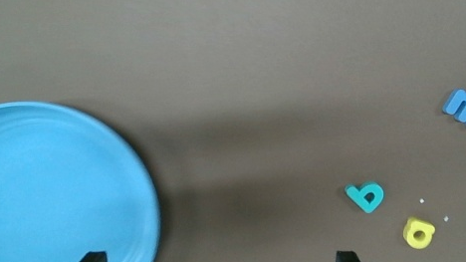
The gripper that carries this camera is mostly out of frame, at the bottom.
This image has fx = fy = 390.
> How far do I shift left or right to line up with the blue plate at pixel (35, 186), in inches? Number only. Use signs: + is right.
-6.7
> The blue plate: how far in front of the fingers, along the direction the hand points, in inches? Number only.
6.3
